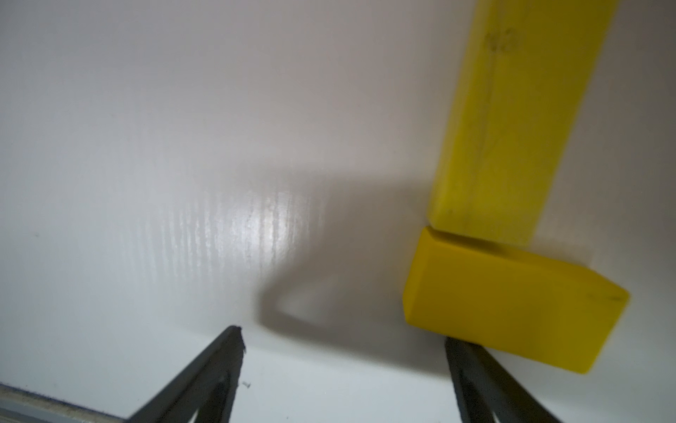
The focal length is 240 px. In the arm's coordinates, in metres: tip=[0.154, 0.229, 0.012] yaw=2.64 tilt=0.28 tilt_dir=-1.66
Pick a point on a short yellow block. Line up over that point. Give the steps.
Short yellow block: at (512, 304)
Where the gripper would land: (343, 332)
Gap right in the picture ≈ 0.057 m
Gap up in the picture ≈ 0.025 m
Picture right, in the arm's axes = (cos(yaw), sin(yaw)) = (cos(2.64), sin(2.64)) = (-0.877, 0.481)
Picture up, in the arm's axes = (-sin(yaw), cos(yaw)) = (-0.481, -0.877)
Move = gap right × picture right + gap up × picture up = 0.057 × (-0.877, 0.481) + 0.025 × (-0.481, -0.877) = (-0.062, 0.005) m
Target = tip + move = (0.154, 0.229) + (-0.062, 0.005) = (0.092, 0.234) m
Distance to move = √((-0.062)² + 0.005²) = 0.062 m
Lined up before moving (within 0.02 m)? 0.062 ≥ 0.02, so no
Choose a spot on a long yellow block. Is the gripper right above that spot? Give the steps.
Long yellow block: at (512, 120)
Where the gripper would land: (343, 332)
Gap right in the picture ≈ 0.050 m
Gap up in the picture ≈ 0.079 m
Picture right, in the arm's axes = (cos(yaw), sin(yaw)) = (cos(2.64), sin(2.64)) = (-0.877, 0.481)
Picture up, in the arm's axes = (-sin(yaw), cos(yaw)) = (-0.481, -0.877)
Move = gap right × picture right + gap up × picture up = 0.050 × (-0.877, 0.481) + 0.079 × (-0.481, -0.877) = (-0.082, -0.045) m
Target = tip + move = (0.154, 0.229) + (-0.082, -0.045) = (0.072, 0.184) m
Distance to move = √((-0.082)² + (-0.045)²) = 0.094 m
Lined up (within 0.02 m)? 0.094 ≥ 0.02, so no
